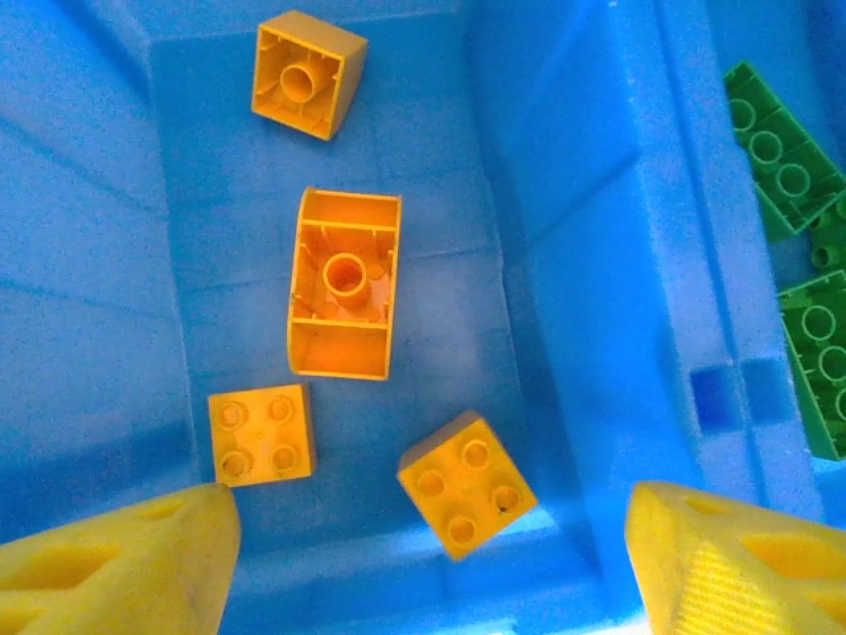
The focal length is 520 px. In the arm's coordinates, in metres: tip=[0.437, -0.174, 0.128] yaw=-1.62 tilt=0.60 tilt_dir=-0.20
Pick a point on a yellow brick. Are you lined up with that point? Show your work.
Yellow brick: pixel (459, 475)
Spot straight below the gripper: (409, 459)
Offset right in the picture ≈ 0.015 m
Offset up in the picture ≈ -0.005 m
Picture right, in the arm's axes = (cos(yaw), sin(yaw)) = (cos(-1.62), sin(-1.62)) = (-0.049, -0.999)
Picture up, in the arm's axes = (-sin(yaw), cos(yaw)) = (0.999, -0.049)
Move = offset right * picture right + offset up * picture up = 0.015 * (-0.049, -0.999) + (-0.005) * (0.999, -0.049) = (-0.006, -0.015) m
Goal = tip + move = (0.437, -0.174) + (-0.006, -0.015) = (0.431, -0.189) m
Length of the move = sqrt((-0.006)^2 + (-0.015)^2) = 0.016 m
Lined up (within 0.02 m)? 0.016 < 0.02, so yes
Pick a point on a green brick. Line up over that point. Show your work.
Green brick: pixel (800, 184)
Spot straight below the gripper: (409, 459)
Offset right in the picture ≈ 0.149 m
Offset up in the picture ≈ 0.096 m
Picture right, in the arm's axes = (cos(yaw), sin(yaw)) = (cos(-1.62), sin(-1.62)) = (-0.049, -0.999)
Picture up, in the arm's axes = (-sin(yaw), cos(yaw)) = (0.999, -0.049)
Move = offset right * picture right + offset up * picture up = 0.149 * (-0.049, -0.999) + 0.096 * (0.999, -0.049) = (0.089, -0.154) m
Goal = tip + move = (0.437, -0.174) + (0.089, -0.154) = (0.526, -0.328) m
Length of the move = sqrt(0.089^2 + (-0.154)^2) = 0.178 m
Already lined up (within 0.02 m)? 0.178 >= 0.02, so no
